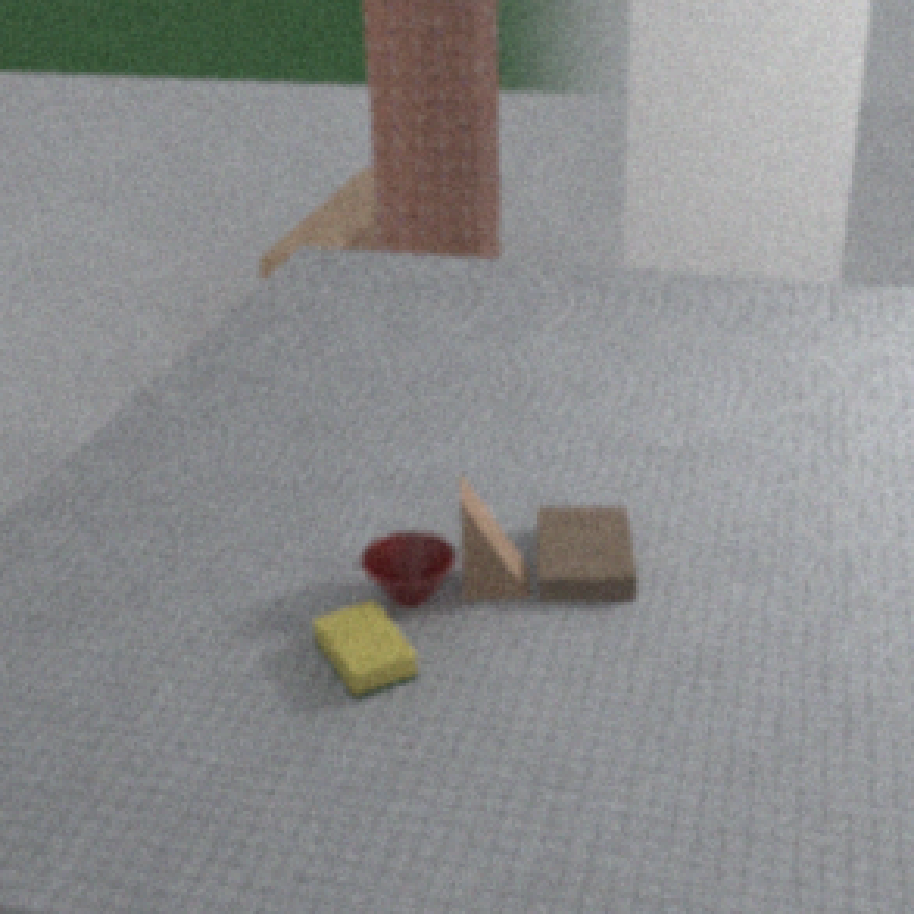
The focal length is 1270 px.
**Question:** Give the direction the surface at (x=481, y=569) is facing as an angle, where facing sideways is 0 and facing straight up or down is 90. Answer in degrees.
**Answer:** 0 deg.

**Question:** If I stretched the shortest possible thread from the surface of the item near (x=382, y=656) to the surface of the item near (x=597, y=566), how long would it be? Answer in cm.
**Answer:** 14.1 centimetres.

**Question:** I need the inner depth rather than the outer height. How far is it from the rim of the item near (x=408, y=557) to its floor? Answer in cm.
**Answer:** 3.9 centimetres.

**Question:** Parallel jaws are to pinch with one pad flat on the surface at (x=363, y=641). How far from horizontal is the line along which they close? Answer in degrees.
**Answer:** 90 deg.

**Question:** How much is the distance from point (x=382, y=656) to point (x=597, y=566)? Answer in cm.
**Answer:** 22.5 centimetres.

